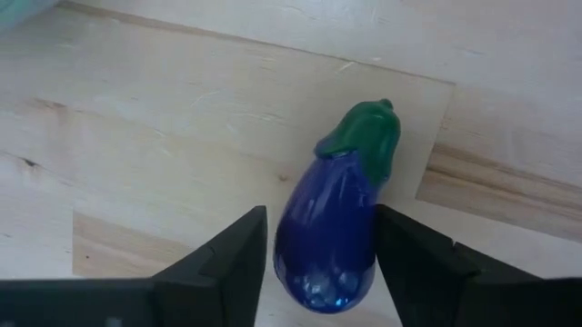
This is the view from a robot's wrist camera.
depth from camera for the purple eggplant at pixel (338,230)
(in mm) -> 91
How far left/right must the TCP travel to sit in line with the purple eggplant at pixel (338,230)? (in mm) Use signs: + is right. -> +4
